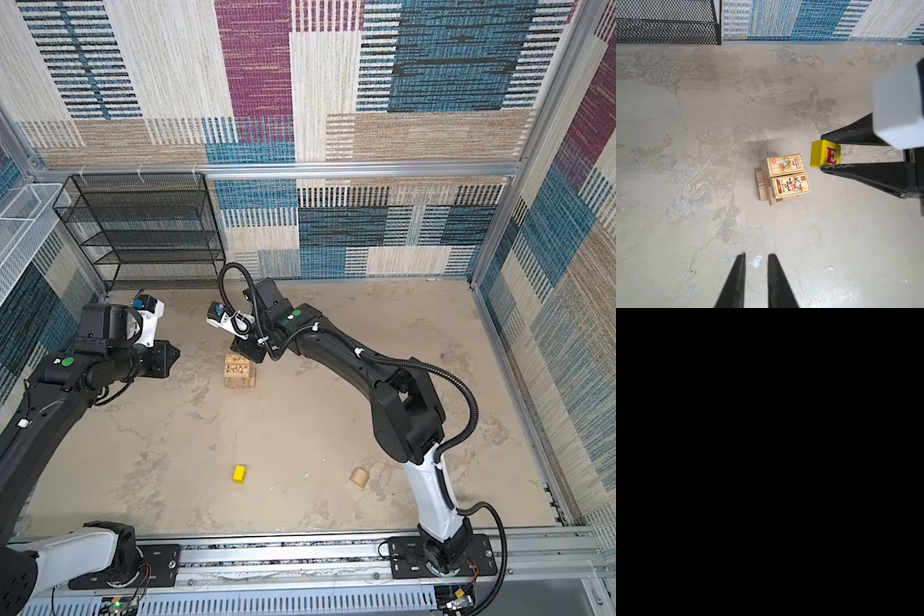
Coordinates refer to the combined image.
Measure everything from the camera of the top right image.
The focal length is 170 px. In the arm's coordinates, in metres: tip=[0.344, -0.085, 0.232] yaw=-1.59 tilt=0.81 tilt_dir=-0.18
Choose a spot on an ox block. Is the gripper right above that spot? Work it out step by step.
Ox block: pixel (790, 185)
Spot straight below the gripper: (734, 223)
Gap right in the picture ~ 0.081 m
Gap up in the picture ~ 0.055 m
Picture right, in the arm's axes = (cos(yaw), sin(yaw)) = (cos(-1.59), sin(-1.59)) = (-0.019, -1.000)
Picture up, in the arm's axes = (-sin(yaw), cos(yaw)) = (1.000, -0.019)
Move = gap right * picture right + gap up * picture up = 0.081 * (-0.019, -1.000) + 0.055 * (1.000, -0.019) = (0.053, -0.082) m
Target = tip + move = (0.344, -0.085) + (0.053, -0.082) = (0.397, -0.167) m
Distance to move = sqrt(0.053**2 + (-0.082)**2) = 0.098 m
Lined up (within 0.02 m)? 0.098 >= 0.02, so no
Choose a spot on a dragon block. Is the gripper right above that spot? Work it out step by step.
Dragon block: pixel (784, 164)
Spot straight below the gripper: (734, 223)
Gap right in the picture ~ 0.072 m
Gap up in the picture ~ 0.085 m
Picture right, in the arm's axes = (cos(yaw), sin(yaw)) = (cos(-1.59), sin(-1.59)) = (-0.019, -1.000)
Picture up, in the arm's axes = (-sin(yaw), cos(yaw)) = (1.000, -0.019)
Move = gap right * picture right + gap up * picture up = 0.072 * (-0.019, -1.000) + 0.085 * (1.000, -0.019) = (0.084, -0.074) m
Target = tip + move = (0.344, -0.085) + (0.084, -0.074) = (0.428, -0.159) m
Distance to move = sqrt(0.084**2 + (-0.074)**2) = 0.112 m
Lined up (within 0.02 m)? 0.112 >= 0.02, so no
